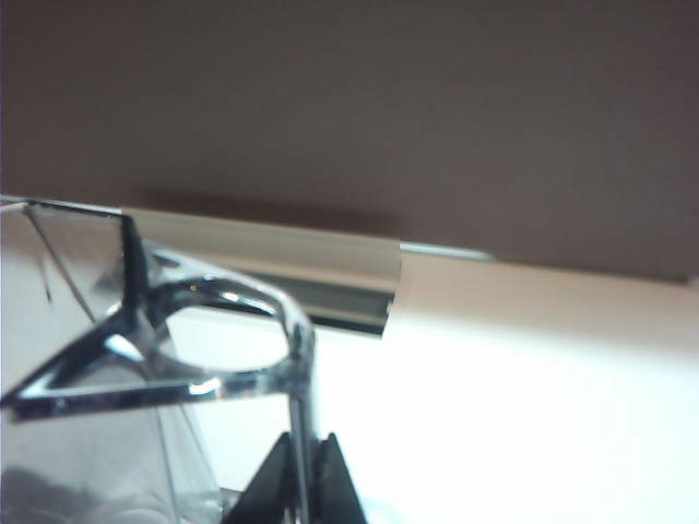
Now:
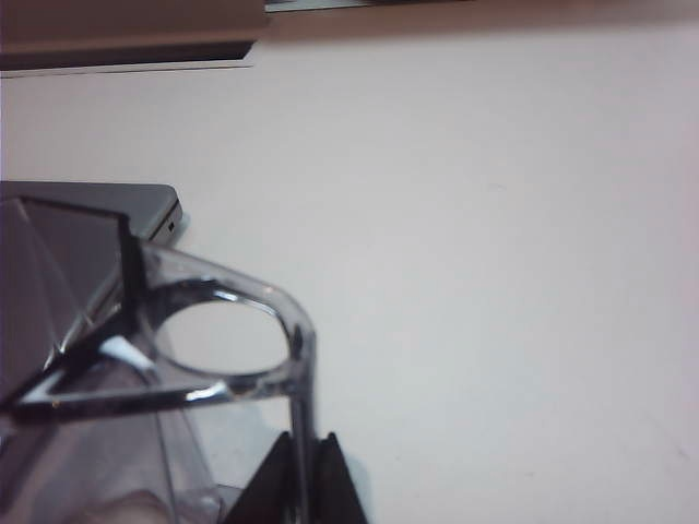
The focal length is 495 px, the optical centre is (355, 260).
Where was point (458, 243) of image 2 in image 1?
out of view
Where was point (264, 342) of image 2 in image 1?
out of view
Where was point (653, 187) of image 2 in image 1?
out of view
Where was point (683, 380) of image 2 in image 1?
out of view
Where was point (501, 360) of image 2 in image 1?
out of view
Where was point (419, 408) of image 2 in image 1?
out of view
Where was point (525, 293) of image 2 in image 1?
out of view
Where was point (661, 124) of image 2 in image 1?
out of view
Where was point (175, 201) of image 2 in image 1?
out of view
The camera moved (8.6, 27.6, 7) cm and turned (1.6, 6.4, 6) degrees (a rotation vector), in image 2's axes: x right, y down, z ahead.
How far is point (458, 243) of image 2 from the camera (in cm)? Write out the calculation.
In image 1: out of view, so can't triangulate
Estimated depth ≈ 23.9 cm
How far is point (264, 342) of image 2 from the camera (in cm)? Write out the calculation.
In image 1: out of view, so can't triangulate
Estimated depth ≈ 20.4 cm
